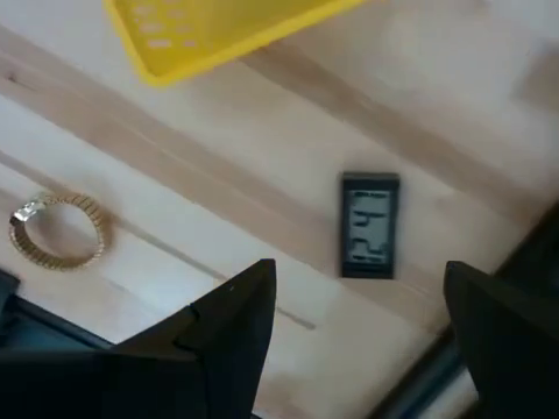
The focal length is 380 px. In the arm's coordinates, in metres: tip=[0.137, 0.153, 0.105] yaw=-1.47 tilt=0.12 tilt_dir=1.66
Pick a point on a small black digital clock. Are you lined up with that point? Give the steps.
Small black digital clock: pixel (369, 191)
Spot straight below the gripper: (368, 172)
Error right in the image ≈ 0.002 m
Error up in the image ≈ -0.010 m
Image right, in the arm's axes = (cos(yaw), sin(yaw)) = (cos(-1.47), sin(-1.47)) = (0.101, -0.995)
Image up, in the arm's axes = (-sin(yaw), cos(yaw)) = (0.995, 0.101)
Move = error right × image right + error up × image up = 0.002 × (0.101, -0.995) + (-0.010) × (0.995, 0.101) = (-0.010, -0.003) m
New position = tip + move = (0.137, 0.153) + (-0.010, -0.003) = (0.127, 0.150) m
Length of the move = √((-0.010)² + (-0.003)²) = 0.010 m
Lined up (within 0.02 m)? 0.010 < 0.02, so yes
